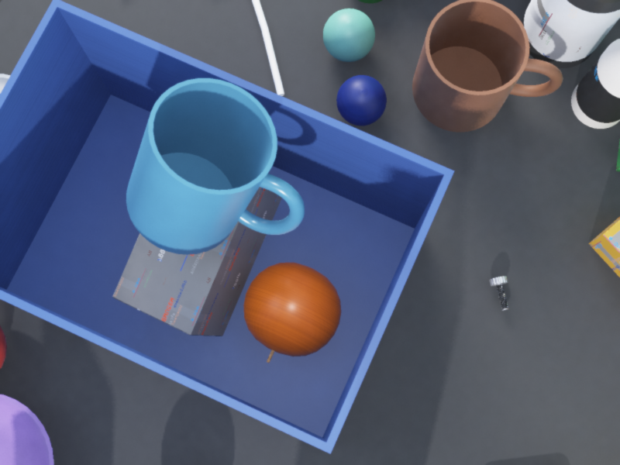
Question: what depth is the mug at pixel (208, 155) at
Answer: 64.4 cm.

Question: At what distance from the camera does the ball at pixel (361, 100) appear?
Answer: 72.7 cm.

Question: Estimate the camera's range to point (280, 117).
Answer: 61.9 cm.

Question: What's the depth of point (56, 308) in this frame?
Answer: 72.9 cm.

Question: Is the bolt at pixel (501, 290) less than 30 cm out from the lens?
Answer: No.

